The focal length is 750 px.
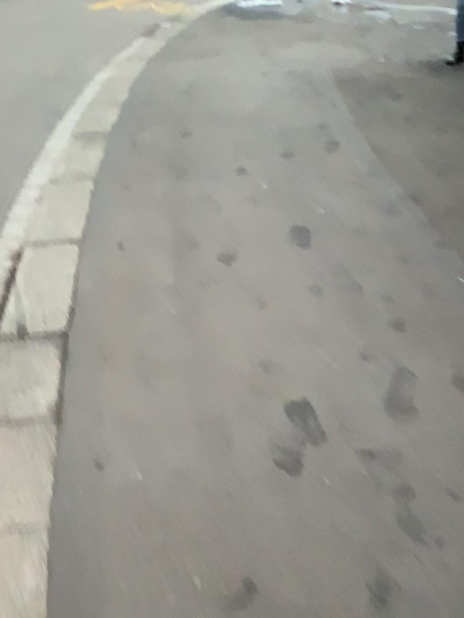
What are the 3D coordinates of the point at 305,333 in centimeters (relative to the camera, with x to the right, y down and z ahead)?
(25, 9, 258)

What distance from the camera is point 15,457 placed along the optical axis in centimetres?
205

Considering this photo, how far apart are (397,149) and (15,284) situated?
2511 mm

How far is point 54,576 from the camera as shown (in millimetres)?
1618

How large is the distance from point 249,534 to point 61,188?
109 inches

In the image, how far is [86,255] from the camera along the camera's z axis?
3234 millimetres

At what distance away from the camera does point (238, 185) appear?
397cm

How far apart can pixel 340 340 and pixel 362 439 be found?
55 cm

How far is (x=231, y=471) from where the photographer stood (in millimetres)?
1935

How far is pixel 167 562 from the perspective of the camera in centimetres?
164

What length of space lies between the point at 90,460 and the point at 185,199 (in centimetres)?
204

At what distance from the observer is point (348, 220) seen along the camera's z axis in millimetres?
3515

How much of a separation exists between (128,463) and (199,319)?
83 cm

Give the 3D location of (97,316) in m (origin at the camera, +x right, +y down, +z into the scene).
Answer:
(-0.50, 0.03, 2.76)

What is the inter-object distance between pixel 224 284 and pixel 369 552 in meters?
1.47

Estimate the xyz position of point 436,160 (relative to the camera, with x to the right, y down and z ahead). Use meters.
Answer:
(1.17, -0.85, 4.33)

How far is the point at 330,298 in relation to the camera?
281cm

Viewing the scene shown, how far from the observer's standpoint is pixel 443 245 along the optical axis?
326cm
